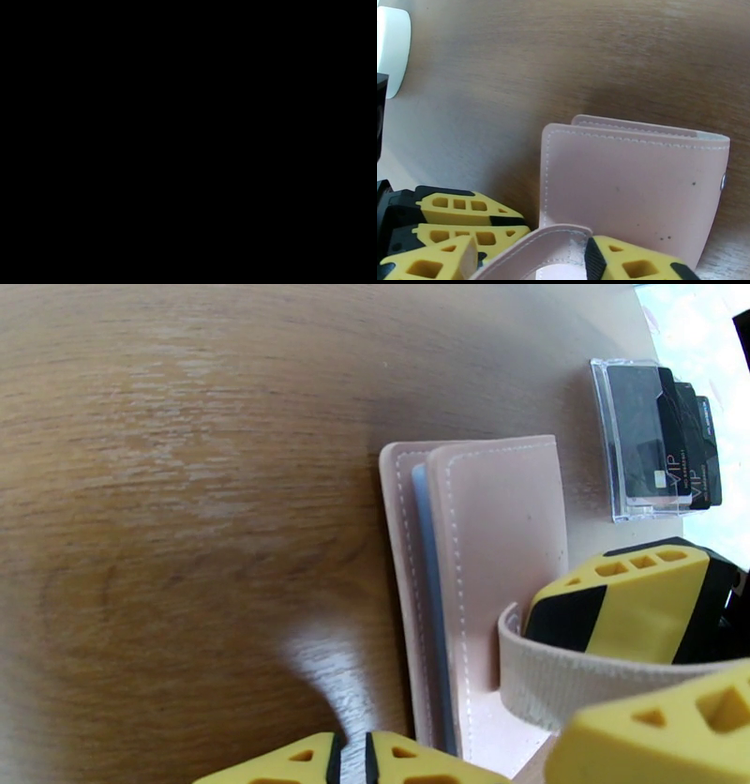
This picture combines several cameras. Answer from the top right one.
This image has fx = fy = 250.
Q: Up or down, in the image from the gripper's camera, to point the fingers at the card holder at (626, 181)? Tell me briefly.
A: In the picture, up.
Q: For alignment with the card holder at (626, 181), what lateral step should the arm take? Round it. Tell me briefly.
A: Looks like 3 cm to the right.
